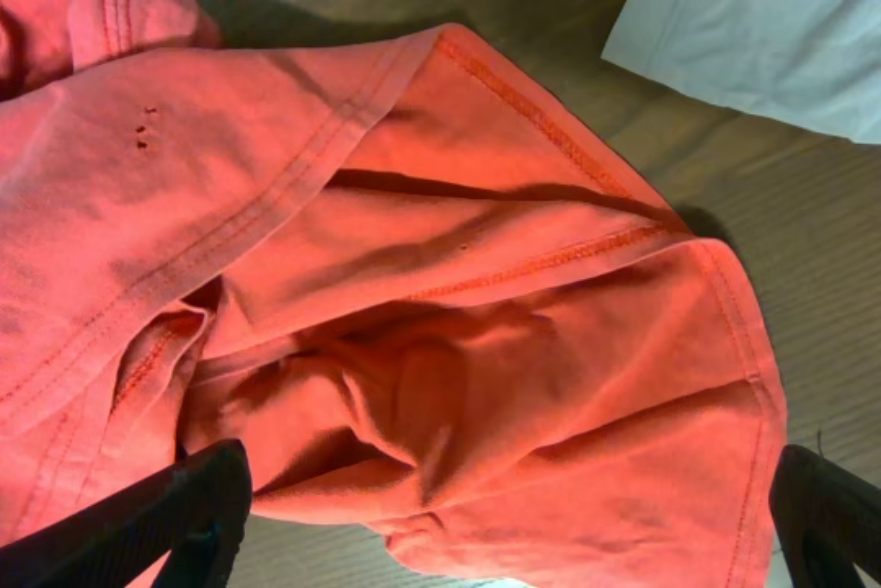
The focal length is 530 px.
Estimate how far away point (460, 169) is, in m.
0.221
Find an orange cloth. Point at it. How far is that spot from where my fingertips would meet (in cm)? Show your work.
Where the fingertips would meet: pixel (509, 486), depth ≈ 9.5 cm
Orange cloth: pixel (343, 267), depth ≈ 20.2 cm
Forward = object depth − fingertip depth = 20.2 − 9.5 = 10.7 cm
Right of the fingertips ≈ -6.4 cm
Down from the fingertips ≈ -4.4 cm
Straight-line distance = √(forward² + right² + down²) = √(10.7² + (-6.4)² + (-4.4)²) = 13.2 cm
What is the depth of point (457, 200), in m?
0.217
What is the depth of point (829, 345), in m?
0.219
